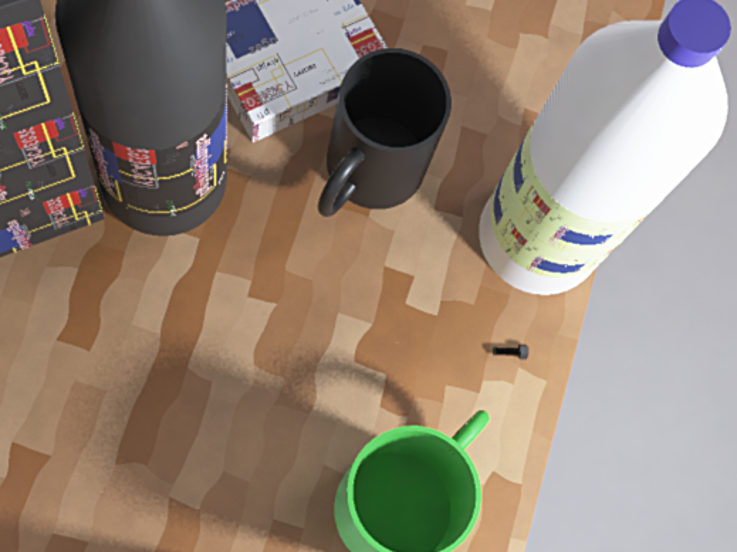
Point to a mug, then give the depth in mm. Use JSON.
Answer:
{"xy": [411, 495], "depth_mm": 813}

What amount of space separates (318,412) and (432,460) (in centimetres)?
8.4

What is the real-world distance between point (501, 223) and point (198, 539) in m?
0.28

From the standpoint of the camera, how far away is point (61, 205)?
793 mm

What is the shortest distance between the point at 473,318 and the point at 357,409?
10.4 cm

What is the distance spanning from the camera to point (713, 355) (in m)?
1.82

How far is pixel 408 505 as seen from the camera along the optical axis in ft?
2.66

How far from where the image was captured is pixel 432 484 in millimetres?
817

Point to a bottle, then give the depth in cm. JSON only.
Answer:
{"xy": [608, 145], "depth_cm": 64.0}

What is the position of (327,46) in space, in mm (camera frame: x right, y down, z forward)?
(-29, -161, 868)

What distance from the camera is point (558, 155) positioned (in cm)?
68.3

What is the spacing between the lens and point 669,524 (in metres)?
1.74

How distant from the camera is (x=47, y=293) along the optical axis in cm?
83.0

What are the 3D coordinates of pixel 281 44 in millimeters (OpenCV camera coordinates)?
(-60, -162, 865)

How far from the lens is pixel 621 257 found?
6.071 ft

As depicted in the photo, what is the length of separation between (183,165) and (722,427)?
49.46 inches
